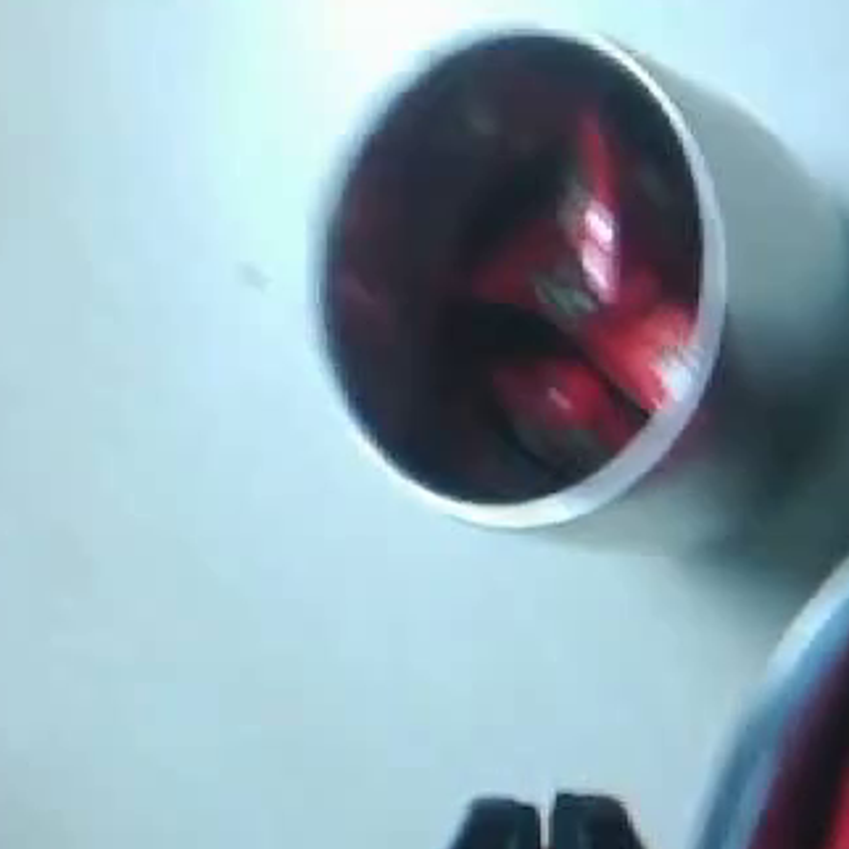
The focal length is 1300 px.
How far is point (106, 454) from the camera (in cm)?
32.7
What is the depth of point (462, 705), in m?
0.278
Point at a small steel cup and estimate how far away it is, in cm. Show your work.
Position in the image: (776, 307)
Edges: (557, 527), (617, 46)
Apparent size = √((617 - 557)² + (527 - 46)²) = 485 px
True size ≈ 6.2 cm
Depth = focal length × true size / apparent size = 1300 × 6.2 / 485 = 16.6 cm
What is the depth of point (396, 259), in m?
0.203
